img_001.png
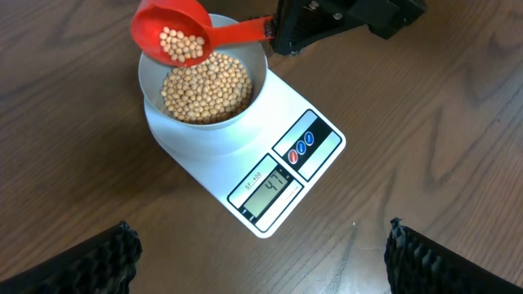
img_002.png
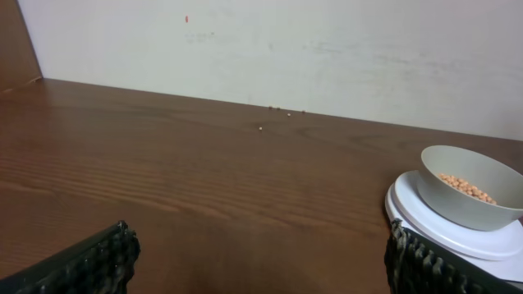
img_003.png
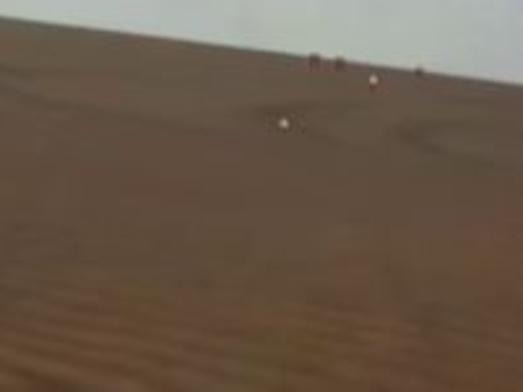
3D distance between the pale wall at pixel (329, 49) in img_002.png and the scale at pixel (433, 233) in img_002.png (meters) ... 0.396
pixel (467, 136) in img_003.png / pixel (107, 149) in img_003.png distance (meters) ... 0.219
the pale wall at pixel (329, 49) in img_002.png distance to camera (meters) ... 0.543
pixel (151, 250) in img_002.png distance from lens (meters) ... 0.268
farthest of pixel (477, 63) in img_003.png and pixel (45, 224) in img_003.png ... pixel (477, 63) in img_003.png
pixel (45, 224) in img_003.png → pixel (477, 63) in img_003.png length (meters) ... 0.344
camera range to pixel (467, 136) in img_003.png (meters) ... 0.522
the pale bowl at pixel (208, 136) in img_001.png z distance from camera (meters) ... 0.278
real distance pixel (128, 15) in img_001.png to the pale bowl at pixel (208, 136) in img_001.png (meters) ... 0.223
